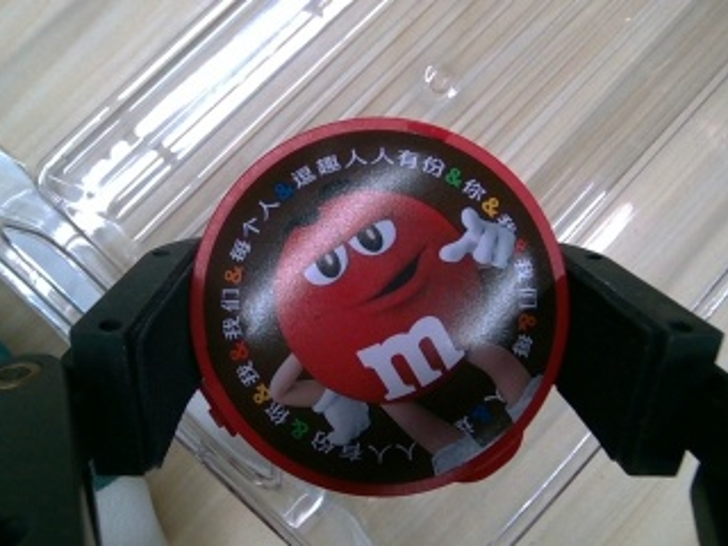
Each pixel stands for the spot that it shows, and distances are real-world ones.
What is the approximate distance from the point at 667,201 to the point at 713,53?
0.210 feet

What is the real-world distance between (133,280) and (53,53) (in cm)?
13.7

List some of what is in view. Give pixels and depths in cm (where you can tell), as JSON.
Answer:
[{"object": "clear tray", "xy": [654, 126]}, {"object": "round red tin", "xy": [381, 308], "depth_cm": 7.5}]

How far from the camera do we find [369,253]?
75mm

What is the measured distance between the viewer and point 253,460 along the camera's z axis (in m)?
0.17

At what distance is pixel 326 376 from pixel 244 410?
0.01 m

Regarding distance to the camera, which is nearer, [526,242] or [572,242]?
[526,242]

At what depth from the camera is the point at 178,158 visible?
16.9 cm

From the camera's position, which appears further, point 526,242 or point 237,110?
point 237,110

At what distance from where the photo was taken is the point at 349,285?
7.5cm

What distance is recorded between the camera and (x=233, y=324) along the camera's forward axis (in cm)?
7.5

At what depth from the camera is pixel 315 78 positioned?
0.583 feet

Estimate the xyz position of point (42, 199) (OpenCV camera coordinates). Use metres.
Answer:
(-0.109, -0.025, 0.161)

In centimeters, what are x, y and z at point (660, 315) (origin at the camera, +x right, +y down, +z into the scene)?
(4.2, 0.6, 7.3)

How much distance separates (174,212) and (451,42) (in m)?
0.12

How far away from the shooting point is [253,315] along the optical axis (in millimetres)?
75

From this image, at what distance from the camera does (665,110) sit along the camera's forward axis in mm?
198

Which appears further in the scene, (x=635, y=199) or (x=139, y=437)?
(x=635, y=199)
